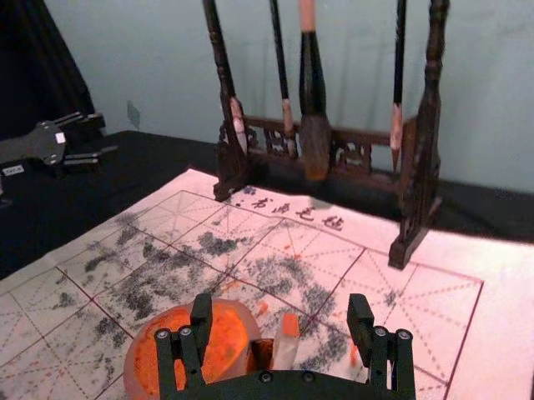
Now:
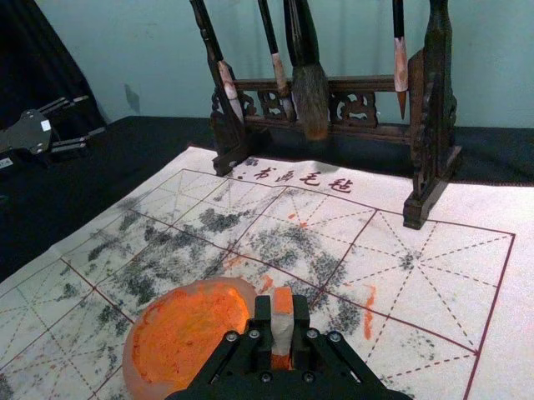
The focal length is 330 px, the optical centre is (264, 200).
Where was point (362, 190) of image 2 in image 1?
[352, 229]
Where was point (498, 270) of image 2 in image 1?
[468, 312]
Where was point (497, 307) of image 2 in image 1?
[466, 346]
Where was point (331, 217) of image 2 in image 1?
[323, 251]
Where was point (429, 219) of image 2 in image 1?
[411, 261]
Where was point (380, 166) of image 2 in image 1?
[369, 208]
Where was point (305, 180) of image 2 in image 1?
[301, 214]
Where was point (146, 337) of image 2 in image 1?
[147, 351]
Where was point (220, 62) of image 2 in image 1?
[232, 99]
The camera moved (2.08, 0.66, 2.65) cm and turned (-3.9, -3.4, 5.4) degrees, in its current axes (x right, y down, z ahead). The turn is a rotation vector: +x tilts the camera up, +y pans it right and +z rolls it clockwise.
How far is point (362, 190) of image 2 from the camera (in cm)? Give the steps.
Match in image 1: (352, 229)
Lens distortion: small
With the camera's turn undone = (352, 229) rotated by (3.9, 3.4, -5.4) degrees = (374, 197)
Parallax in x = 374 - 362 = 12 px
Pixels from centre = 374 - 264 = 110 px
Depth = (focal length · move right - pixels from centre · move ahead) / parallax = (330 · 2.08 - 110 · 2.65) / 12 = (686.4 - 291.5) / 12 = 394.9 / 12 = 32.9 cm
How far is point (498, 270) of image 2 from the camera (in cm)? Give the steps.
Match in image 1: (468, 312)
Lens distortion: small
With the camera's turn undone = (468, 312) rotated by (3.9, 3.4, -5.4) degrees = (501, 271)
Parallax in x = 501 - 498 = 3 px, too small to triangulate
Depth by eye ≈ 21.1 cm
